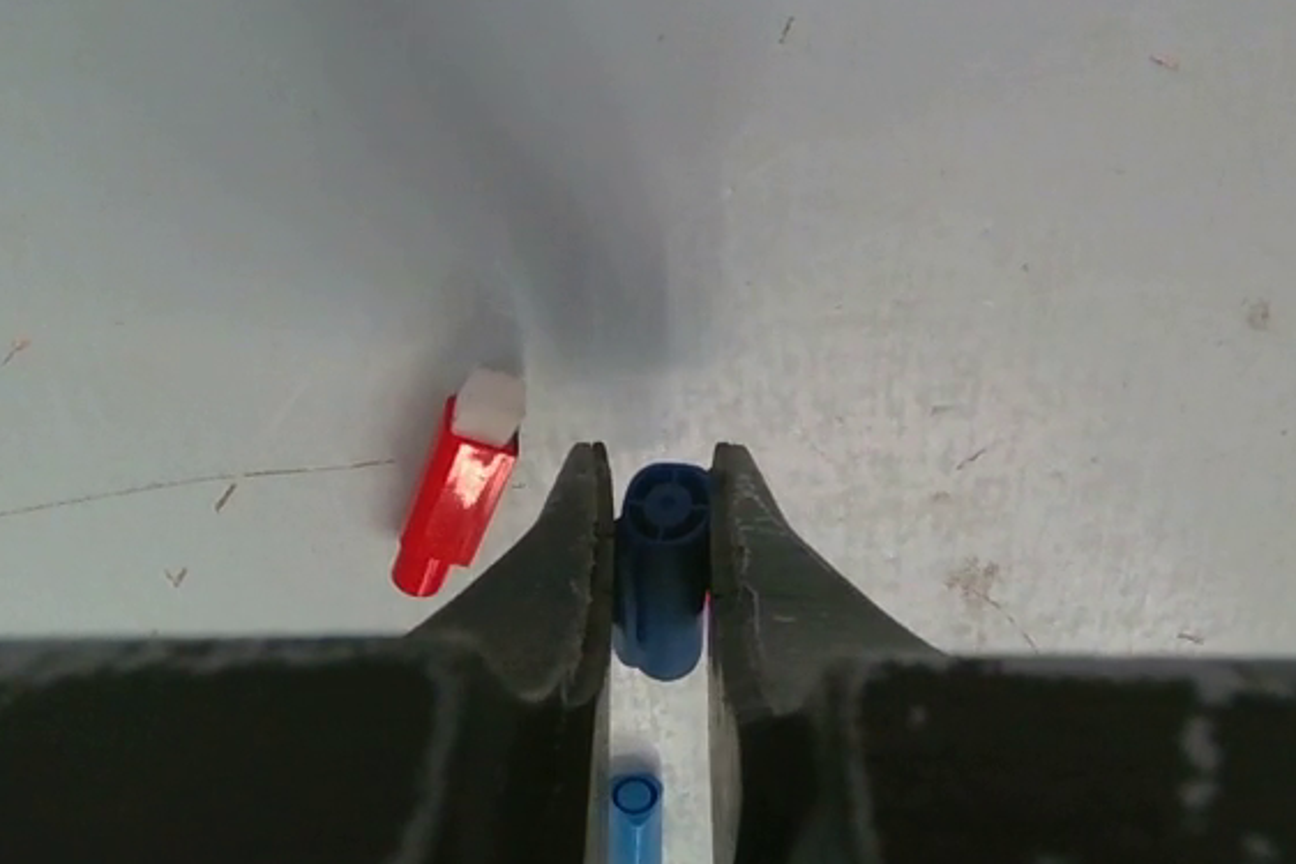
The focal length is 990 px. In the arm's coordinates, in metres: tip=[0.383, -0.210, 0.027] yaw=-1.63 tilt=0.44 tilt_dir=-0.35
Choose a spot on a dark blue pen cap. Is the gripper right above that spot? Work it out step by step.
Dark blue pen cap: pixel (662, 563)
Going straight down, the gripper lands at: (655, 405)
Gap right in the picture ~ -0.004 m
Gap up in the picture ~ 0.004 m
Picture right, in the arm's axes = (cos(yaw), sin(yaw)) = (cos(-1.63), sin(-1.63)) = (-0.059, -0.998)
Picture up, in the arm's axes = (-sin(yaw), cos(yaw)) = (0.998, -0.059)
Move = gap right * picture right + gap up * picture up = -0.004 * (-0.059, -0.998) + 0.004 * (0.998, -0.059) = (0.004, 0.004) m
Goal = tip + move = (0.383, -0.210) + (0.004, 0.004) = (0.387, -0.206) m
Length of the move = sqrt(0.004**2 + 0.004**2) = 0.006 m
Lined up (within 0.02 m)? 0.006 < 0.02, so yes
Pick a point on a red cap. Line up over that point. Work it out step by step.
Red cap: pixel (457, 482)
Going straight down, the gripper lands at: (655, 405)
Gap right in the picture ~ -0.033 m
Gap up in the picture ~ -0.004 m
Picture right, in the arm's axes = (cos(yaw), sin(yaw)) = (cos(-1.63), sin(-1.63)) = (-0.059, -0.998)
Picture up, in the arm's axes = (-sin(yaw), cos(yaw)) = (0.998, -0.059)
Move = gap right * picture right + gap up * picture up = -0.033 * (-0.059, -0.998) + (-0.004) * (0.998, -0.059) = (-0.002, 0.033) m
Goal = tip + move = (0.383, -0.210) + (-0.002, 0.033) = (0.381, -0.177) m
Length of the move = sqrt((-0.002)**2 + 0.033**2) = 0.033 m
Lined up to begin with (within 0.02 m)? 0.033 >= 0.02, so no
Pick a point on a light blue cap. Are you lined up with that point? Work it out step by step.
Light blue cap: pixel (633, 828)
Going straight down, the gripper lands at: (655, 405)
Gap right in the picture ~ -0.006 m
Gap up in the picture ~ -0.097 m
Picture right, in the arm's axes = (cos(yaw), sin(yaw)) = (cos(-1.63), sin(-1.63)) = (-0.059, -0.998)
Picture up, in the arm's axes = (-sin(yaw), cos(yaw)) = (0.998, -0.059)
Move = gap right * picture right + gap up * picture up = -0.006 * (-0.059, -0.998) + (-0.097) * (0.998, -0.059) = (-0.096, 0.012) m
Goal = tip + move = (0.383, -0.210) + (-0.096, 0.012) = (0.287, -0.198) m
Length of the move = sqrt((-0.096)**2 + 0.012**2) = 0.097 m
Lined up (within 0.02 m)? 0.097 >= 0.02, so no
